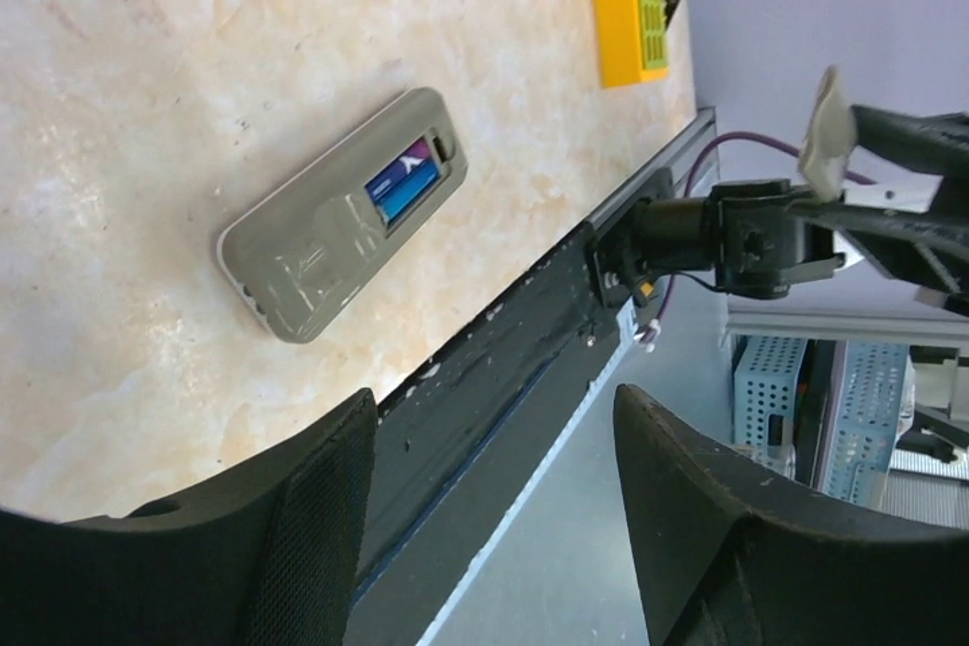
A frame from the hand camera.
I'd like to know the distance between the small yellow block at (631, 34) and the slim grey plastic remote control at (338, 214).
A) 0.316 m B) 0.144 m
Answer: A)
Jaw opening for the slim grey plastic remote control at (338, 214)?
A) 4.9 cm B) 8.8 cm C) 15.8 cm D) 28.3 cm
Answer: A)
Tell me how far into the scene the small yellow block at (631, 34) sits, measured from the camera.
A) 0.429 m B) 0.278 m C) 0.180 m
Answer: A)
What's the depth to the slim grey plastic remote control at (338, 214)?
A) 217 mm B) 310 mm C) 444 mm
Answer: A)
